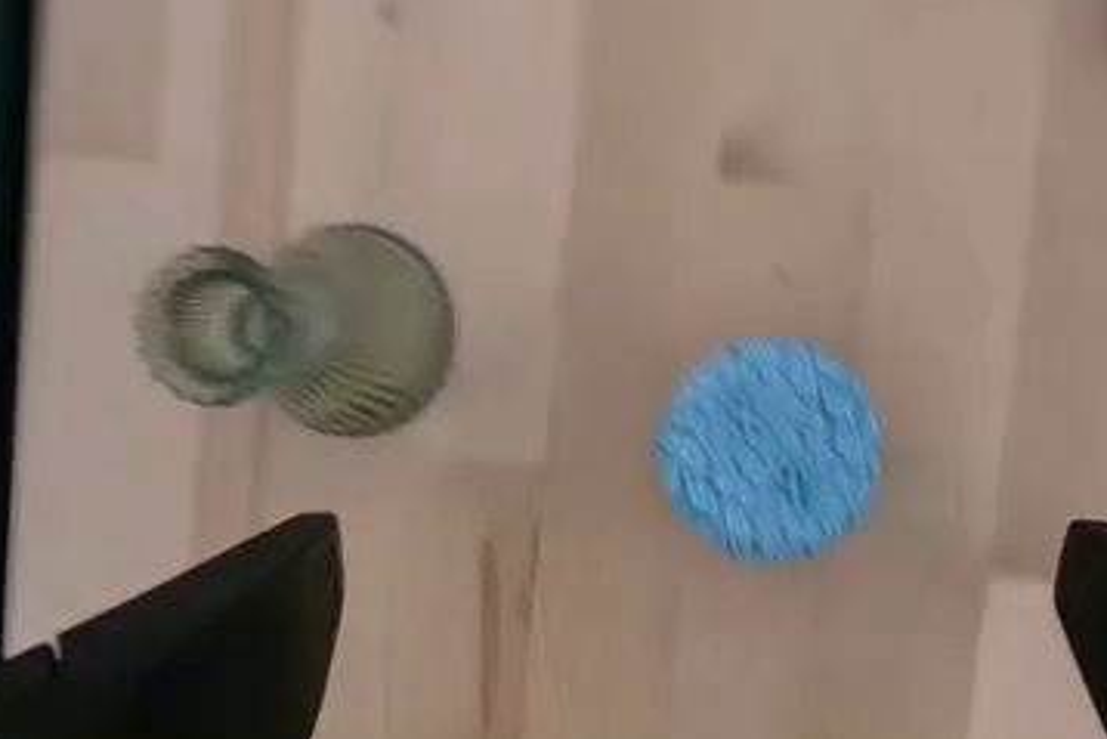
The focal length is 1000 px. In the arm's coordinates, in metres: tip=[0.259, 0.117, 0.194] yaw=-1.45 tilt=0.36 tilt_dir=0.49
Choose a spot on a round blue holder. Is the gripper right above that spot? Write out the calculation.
Round blue holder: at (768, 446)
Spot straight below the gripper: (739, 448)
Gap right in the image ≈ 0.008 m
Gap up in the image ≈ 0.001 m
Image right, in the arm's axes = (cos(yaw), sin(yaw)) = (cos(-1.45), sin(-1.45)) = (0.121, -0.993)
Image up, in the arm's axes = (-sin(yaw), cos(yaw)) = (0.993, 0.121)
Move = gap right × image right + gap up × image up = 0.008 × (0.121, -0.993) + 0.001 × (0.993, 0.121) = (0.002, -0.008) m
Goal = tip + move = (0.259, 0.117) + (0.002, -0.008) = (0.261, 0.109) m
Length of the move = √(0.002² + (-0.008)²) = 0.008 m
Lined up (within 0.02 m)? 0.008 < 0.02, so yes
